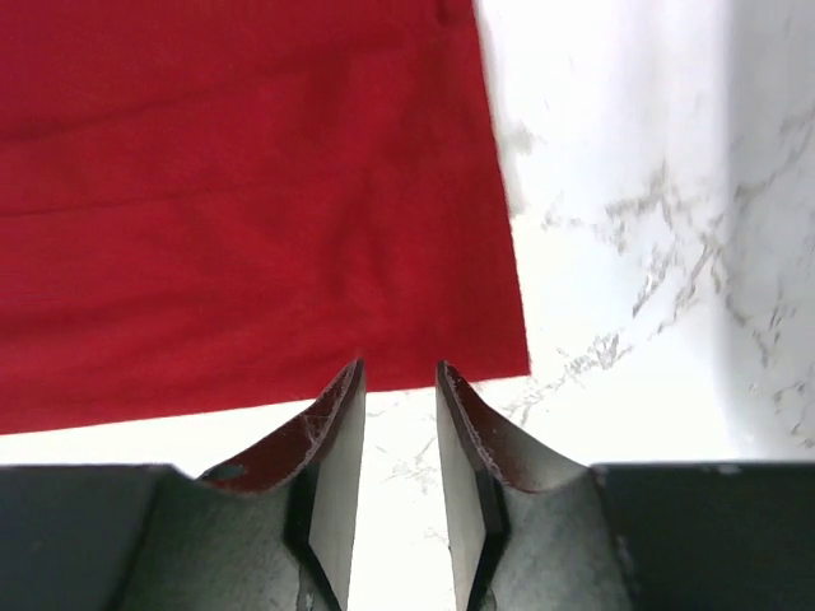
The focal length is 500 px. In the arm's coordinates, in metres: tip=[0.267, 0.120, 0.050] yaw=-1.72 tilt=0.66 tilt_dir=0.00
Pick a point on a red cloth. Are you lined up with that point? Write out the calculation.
Red cloth: at (252, 190)
Spot straight below the gripper: (412, 338)
Gap right in the image ≈ -0.058 m
Gap up in the image ≈ 0.055 m
Image right, in the arm's axes = (cos(yaw), sin(yaw)) = (cos(-1.72), sin(-1.72)) = (-0.149, -0.989)
Image up, in the arm's axes = (-sin(yaw), cos(yaw)) = (0.989, -0.149)
Move = gap right × image right + gap up × image up = -0.058 × (-0.149, -0.989) + 0.055 × (0.989, -0.149) = (0.063, 0.049) m
Target = tip + move = (0.267, 0.120) + (0.063, 0.049) = (0.330, 0.169) m
Distance to move = √(0.063² + 0.049²) = 0.080 m
Lined up (within 0.02 m)? 0.080 ≥ 0.02, so no
